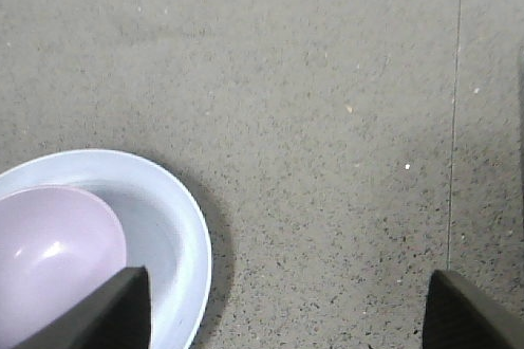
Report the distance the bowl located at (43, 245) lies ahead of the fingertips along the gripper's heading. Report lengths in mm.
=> 256
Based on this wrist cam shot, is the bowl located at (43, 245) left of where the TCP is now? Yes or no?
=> yes
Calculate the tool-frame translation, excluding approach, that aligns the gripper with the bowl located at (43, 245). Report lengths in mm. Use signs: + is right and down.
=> -186, 120
